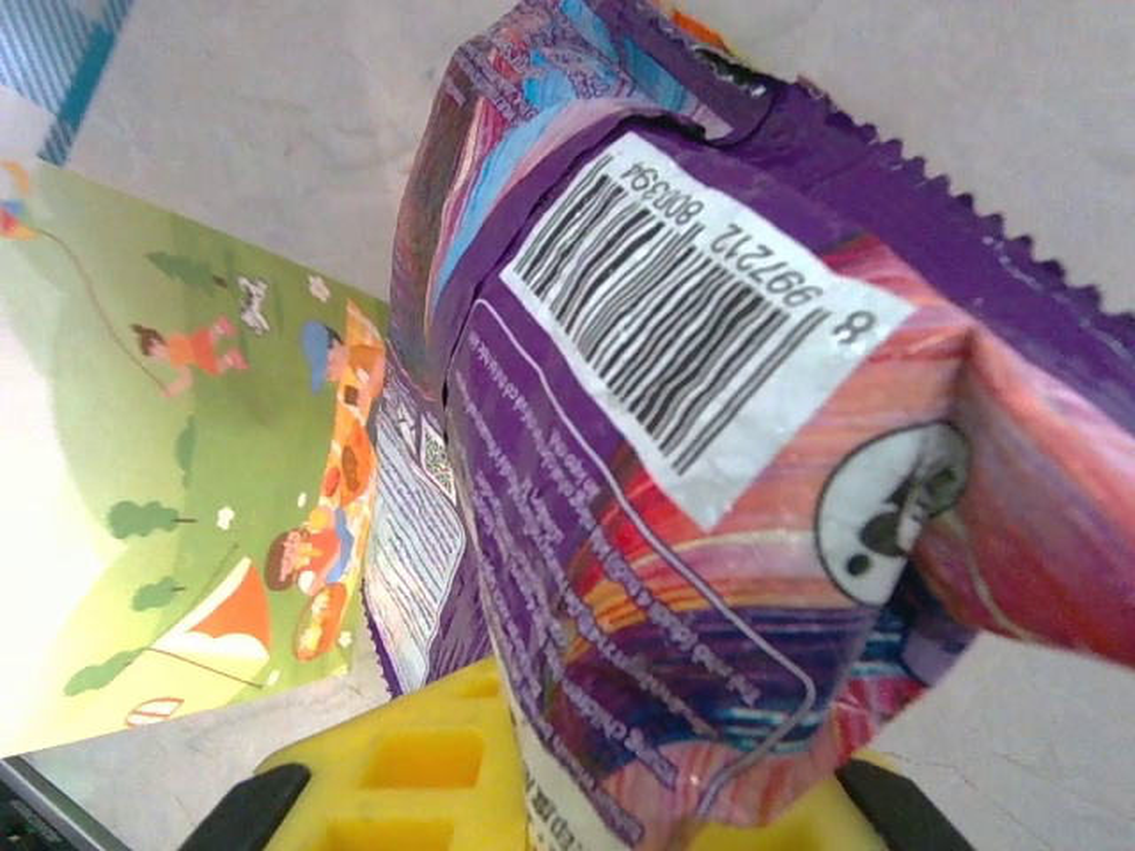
**Question:** To get the packet located at (786, 429) out of the picture by the shortest sideways route, do I slide it right or left?
**Answer:** right

**Question:** To bring the packet located at (786, 429) to the middle of the view, should the viewport pan left or right?
**Answer:** right

